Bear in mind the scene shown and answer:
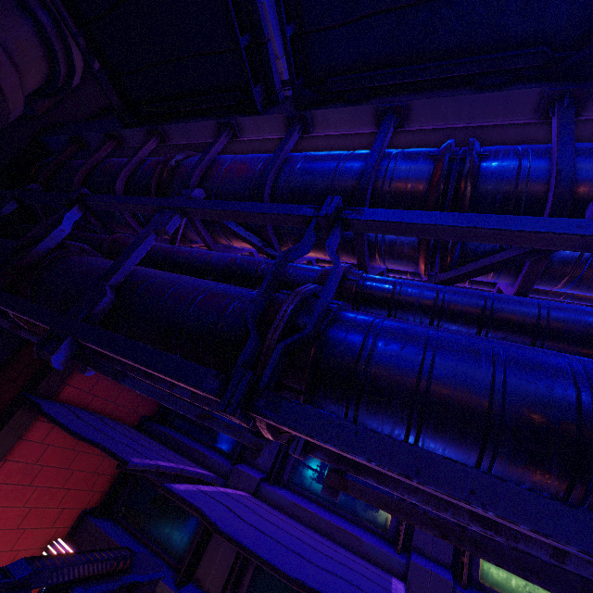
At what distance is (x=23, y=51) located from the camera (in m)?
6.21

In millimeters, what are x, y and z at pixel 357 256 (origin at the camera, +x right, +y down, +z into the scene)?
(866, -575, 4230)

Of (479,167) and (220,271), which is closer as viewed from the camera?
(479,167)

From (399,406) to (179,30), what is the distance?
671cm

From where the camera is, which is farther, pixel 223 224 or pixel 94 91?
pixel 94 91

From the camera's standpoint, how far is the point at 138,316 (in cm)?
368

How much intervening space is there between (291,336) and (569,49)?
4585 mm

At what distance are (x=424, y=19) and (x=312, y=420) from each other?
493 cm

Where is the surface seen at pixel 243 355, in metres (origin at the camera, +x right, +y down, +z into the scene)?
(-0.46, 0.51, 2.57)

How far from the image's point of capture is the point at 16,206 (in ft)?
21.3

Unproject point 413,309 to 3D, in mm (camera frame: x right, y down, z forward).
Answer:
(1409, 162, 3564)

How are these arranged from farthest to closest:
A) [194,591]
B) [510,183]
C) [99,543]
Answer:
1. [99,543]
2. [194,591]
3. [510,183]

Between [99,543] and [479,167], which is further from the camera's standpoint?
[99,543]

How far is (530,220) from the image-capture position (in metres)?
2.58

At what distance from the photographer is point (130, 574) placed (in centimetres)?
174

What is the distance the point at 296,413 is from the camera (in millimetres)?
2148

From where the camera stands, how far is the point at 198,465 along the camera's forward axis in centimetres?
900

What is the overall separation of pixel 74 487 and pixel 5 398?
3.41 metres

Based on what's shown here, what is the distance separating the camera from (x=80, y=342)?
11.2 feet

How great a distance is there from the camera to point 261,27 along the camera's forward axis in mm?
4562

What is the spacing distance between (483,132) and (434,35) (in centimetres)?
139

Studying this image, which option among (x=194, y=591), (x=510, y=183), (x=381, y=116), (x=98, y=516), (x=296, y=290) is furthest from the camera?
(x=98, y=516)

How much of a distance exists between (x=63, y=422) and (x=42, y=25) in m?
8.48
